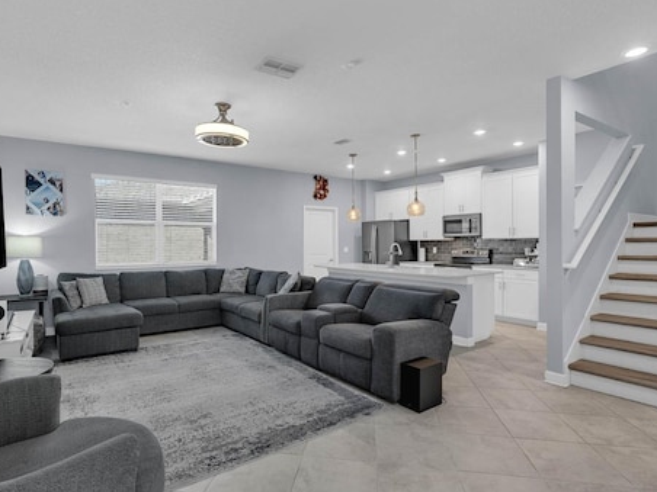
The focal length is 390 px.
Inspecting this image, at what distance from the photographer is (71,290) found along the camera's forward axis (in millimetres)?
4759

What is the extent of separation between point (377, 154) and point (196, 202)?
3.15 meters

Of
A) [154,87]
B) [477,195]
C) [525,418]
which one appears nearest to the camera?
[525,418]

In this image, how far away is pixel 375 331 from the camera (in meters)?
3.20

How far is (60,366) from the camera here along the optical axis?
3.88m

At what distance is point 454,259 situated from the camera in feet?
24.3

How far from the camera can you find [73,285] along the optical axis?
15.9 feet

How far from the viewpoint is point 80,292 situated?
4.89m

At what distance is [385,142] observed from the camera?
19.0 feet

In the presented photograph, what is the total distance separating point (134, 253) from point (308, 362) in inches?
144

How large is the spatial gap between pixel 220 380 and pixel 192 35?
2819 mm

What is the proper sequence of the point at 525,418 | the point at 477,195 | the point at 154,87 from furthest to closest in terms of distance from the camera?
1. the point at 477,195
2. the point at 154,87
3. the point at 525,418

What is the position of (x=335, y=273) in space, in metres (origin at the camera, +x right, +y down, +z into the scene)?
(0.08, 0.44, 6.26)

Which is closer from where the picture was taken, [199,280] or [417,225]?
[199,280]

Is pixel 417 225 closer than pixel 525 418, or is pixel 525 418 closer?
pixel 525 418

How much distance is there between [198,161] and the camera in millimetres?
6545

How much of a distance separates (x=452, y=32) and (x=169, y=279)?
16.5ft

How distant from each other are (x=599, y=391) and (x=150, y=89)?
4.73 m

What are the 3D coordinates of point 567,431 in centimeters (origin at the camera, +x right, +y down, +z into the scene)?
(158, 123, 272)

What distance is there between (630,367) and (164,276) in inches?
223

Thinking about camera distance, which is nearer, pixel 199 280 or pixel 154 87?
pixel 154 87

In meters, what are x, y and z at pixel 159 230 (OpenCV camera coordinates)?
(-2.76, -0.26, 6.21)

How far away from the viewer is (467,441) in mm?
2539
